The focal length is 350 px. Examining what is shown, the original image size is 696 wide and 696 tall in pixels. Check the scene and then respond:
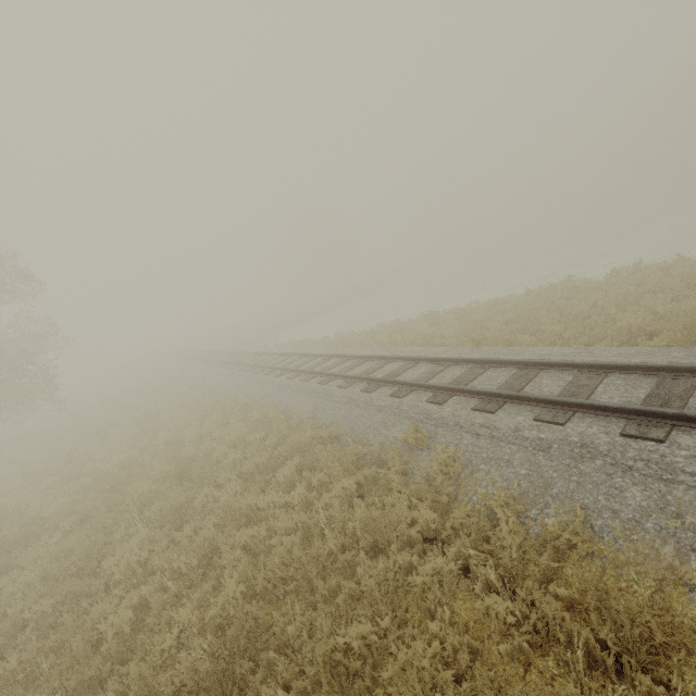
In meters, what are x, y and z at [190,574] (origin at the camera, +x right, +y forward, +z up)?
(-2.59, 5.73, -3.74)

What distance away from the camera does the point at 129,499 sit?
8789 mm

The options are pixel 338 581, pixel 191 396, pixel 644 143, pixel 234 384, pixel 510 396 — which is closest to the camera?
pixel 338 581

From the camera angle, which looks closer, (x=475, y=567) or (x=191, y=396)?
(x=475, y=567)

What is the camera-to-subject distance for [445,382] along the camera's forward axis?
28.5ft

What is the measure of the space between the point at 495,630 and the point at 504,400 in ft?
13.1

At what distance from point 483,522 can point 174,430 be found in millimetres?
11630

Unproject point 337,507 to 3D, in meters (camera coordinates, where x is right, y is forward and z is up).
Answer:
(-0.17, 5.73, -2.62)

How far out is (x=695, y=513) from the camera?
147 inches

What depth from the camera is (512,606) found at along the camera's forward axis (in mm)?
3723

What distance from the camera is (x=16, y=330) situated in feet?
71.1

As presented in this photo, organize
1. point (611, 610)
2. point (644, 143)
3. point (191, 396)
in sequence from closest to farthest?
point (611, 610) < point (191, 396) < point (644, 143)

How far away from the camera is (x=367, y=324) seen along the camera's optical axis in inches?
996

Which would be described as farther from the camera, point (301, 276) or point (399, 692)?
point (301, 276)

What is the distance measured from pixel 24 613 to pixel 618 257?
93.0 feet

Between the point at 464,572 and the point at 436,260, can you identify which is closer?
the point at 464,572

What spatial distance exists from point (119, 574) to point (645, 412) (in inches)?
343

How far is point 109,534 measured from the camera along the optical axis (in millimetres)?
7836

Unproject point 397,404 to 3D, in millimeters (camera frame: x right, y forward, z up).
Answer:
(1197, 8422, -1355)

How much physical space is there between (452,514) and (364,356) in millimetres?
8252

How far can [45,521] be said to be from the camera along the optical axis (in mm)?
9914
